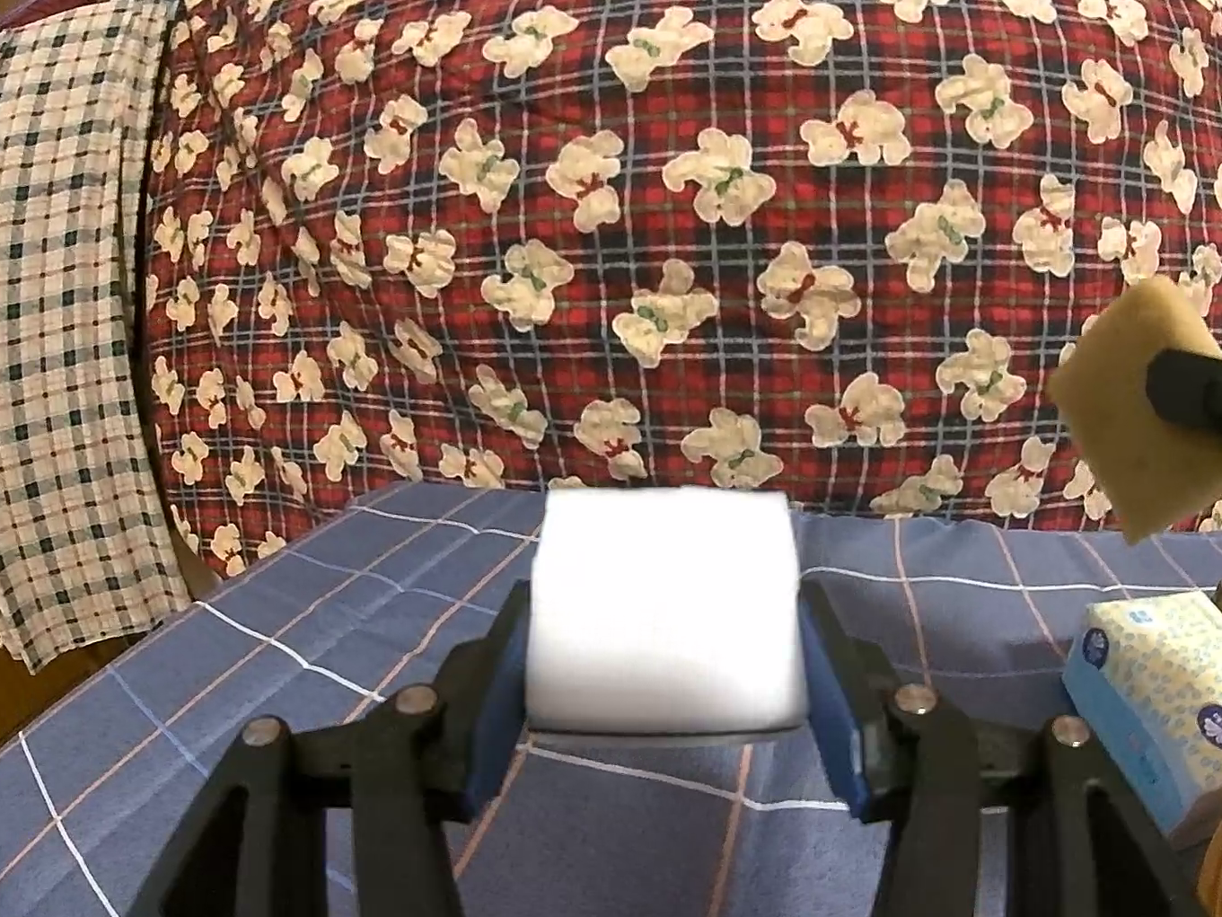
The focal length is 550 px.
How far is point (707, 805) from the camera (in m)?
0.179
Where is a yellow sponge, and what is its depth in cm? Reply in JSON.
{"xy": [1122, 398], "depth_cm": 11.6}
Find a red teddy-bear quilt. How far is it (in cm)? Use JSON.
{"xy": [727, 155], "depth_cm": 33.8}
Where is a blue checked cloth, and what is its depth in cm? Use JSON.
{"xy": [323, 649], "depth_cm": 25.2}
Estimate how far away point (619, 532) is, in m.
0.115
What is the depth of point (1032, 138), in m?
0.283
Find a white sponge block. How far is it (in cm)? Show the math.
Location: (666, 613)
Endpoints: (531, 611), (796, 611)
Size in the image = 796 - 531 = 265 px
Real size ≈ 5.3 cm
Depth = focal length * real size / size in the image = 550 * 5.3 / 265 = 11.0 cm
